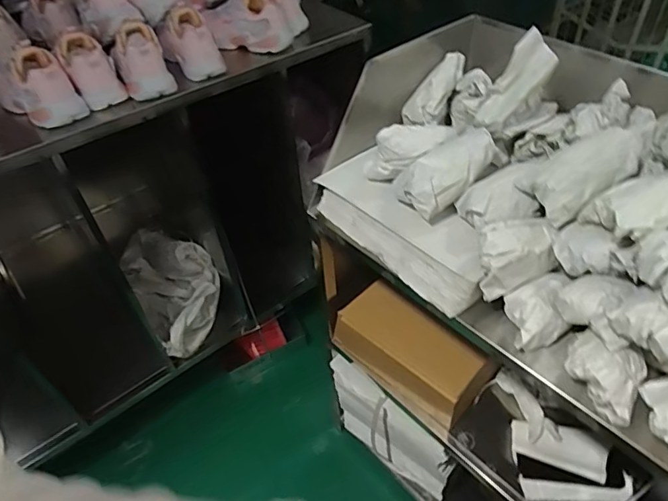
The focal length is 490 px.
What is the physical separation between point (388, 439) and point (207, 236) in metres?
0.670

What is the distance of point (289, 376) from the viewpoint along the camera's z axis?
4.729 ft

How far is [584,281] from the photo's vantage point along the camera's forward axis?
1.826 feet

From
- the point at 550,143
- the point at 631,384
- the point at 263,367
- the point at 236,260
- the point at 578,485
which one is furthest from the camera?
the point at 236,260

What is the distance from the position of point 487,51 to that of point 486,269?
0.486m

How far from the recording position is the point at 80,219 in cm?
174.6

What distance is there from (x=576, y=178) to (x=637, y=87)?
265 millimetres

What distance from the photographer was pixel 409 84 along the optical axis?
33.27 inches

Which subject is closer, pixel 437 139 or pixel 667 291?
pixel 667 291

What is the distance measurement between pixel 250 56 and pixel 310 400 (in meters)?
0.913

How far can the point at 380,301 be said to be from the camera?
97.2 centimetres

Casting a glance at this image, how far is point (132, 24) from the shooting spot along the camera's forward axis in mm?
888

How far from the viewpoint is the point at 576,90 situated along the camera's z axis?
83.6cm

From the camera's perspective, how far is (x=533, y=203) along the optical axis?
25.38 inches

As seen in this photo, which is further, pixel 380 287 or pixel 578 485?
pixel 380 287

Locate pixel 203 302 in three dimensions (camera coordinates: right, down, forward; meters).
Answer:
(-0.313, 0.126, 1.223)

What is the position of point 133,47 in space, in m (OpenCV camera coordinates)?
(-0.329, -0.334, 0.840)

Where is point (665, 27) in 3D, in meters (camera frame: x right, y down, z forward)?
(1.225, -0.823, 1.747)

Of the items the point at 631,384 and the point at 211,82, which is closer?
the point at 631,384

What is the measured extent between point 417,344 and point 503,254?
36.1 cm

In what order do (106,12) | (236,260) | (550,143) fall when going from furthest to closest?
(236,260)
(106,12)
(550,143)

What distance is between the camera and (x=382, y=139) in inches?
27.72

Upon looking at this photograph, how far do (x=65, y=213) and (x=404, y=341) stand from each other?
1.353 m
